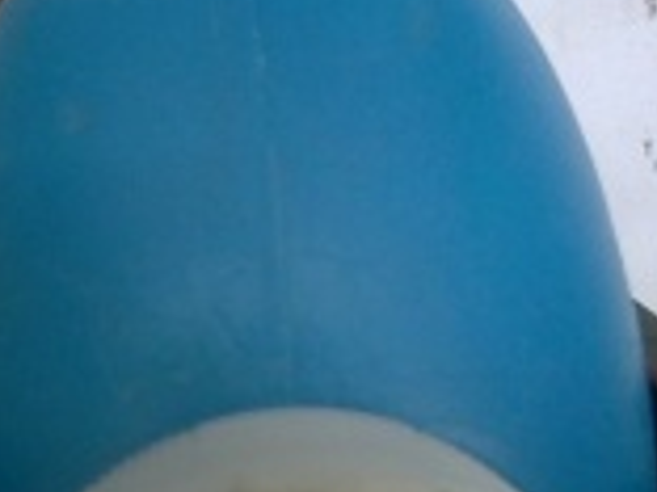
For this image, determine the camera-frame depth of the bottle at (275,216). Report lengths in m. 0.071
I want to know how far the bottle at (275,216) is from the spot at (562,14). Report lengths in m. 0.428
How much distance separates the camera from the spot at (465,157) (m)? 0.078
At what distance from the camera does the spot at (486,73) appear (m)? 0.083
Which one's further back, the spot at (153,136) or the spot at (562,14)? spot at (562,14)
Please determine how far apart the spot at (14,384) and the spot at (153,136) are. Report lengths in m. 0.023
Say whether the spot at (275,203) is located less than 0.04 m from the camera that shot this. No
